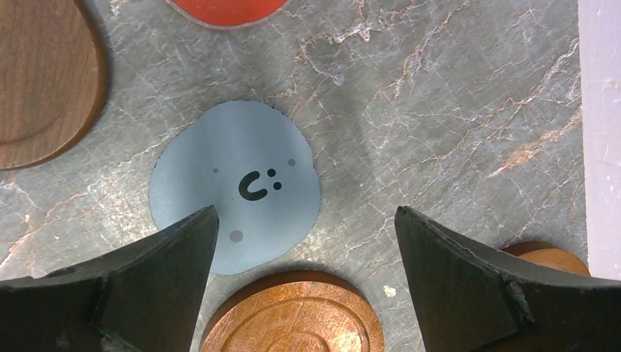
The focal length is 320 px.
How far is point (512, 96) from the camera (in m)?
0.180
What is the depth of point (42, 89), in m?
0.126
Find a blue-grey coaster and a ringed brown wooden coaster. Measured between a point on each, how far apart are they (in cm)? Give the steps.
Blue-grey coaster: at (233, 165), depth ~ 15.4 cm
Ringed brown wooden coaster: at (298, 311), depth ~ 17.3 cm
Offset in the image plane ~ 8.5 cm
Depth offset = 17.3 - 15.4 = 1.9 cm
Distance = sqrt(offset in the image plane**2 + depth offset**2) = sqrt(8.5**2 + 1.9**2) = 8.7 cm
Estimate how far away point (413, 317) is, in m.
0.205
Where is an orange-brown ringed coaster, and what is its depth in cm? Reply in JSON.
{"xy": [537, 252], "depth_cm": 20.0}
